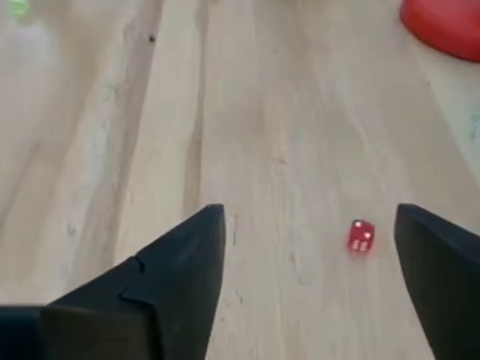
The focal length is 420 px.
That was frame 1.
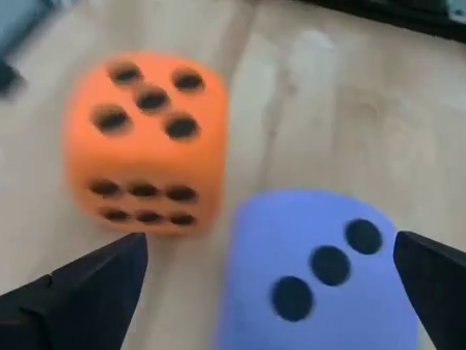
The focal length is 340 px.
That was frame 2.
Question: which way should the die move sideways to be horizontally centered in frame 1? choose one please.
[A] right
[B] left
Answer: B

